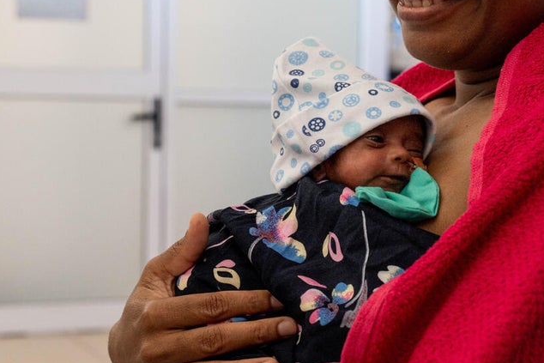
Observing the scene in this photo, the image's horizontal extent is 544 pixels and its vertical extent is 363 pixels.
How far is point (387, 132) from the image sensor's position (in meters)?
1.02

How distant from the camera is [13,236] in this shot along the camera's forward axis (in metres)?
4.59

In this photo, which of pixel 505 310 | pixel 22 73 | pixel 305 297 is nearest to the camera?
pixel 505 310

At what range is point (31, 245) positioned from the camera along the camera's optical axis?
182 inches

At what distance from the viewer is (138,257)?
15.9ft

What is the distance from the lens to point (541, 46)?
33.3 inches

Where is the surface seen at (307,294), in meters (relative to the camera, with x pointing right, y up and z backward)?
(0.03, -0.10, -0.89)

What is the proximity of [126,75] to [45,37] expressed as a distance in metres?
0.41

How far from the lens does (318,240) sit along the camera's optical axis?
924 mm

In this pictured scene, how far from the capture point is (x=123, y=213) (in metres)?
4.79

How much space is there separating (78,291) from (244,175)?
97 centimetres

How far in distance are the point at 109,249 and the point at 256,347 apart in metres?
3.93

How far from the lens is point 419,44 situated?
0.95 m

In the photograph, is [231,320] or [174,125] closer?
[231,320]

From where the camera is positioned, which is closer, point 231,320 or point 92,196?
point 231,320

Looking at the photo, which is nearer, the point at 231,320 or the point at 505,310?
the point at 505,310

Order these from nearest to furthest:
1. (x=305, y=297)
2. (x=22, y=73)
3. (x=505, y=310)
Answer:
(x=505, y=310) → (x=305, y=297) → (x=22, y=73)

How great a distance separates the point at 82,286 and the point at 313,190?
3.89 meters

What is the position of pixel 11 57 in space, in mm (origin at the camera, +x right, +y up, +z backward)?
(-1189, 564, -4567)

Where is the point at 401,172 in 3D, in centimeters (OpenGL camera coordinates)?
(13, 1, -98)

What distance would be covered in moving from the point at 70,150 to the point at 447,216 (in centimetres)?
396

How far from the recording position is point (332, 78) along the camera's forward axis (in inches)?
42.5

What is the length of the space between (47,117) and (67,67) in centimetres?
25
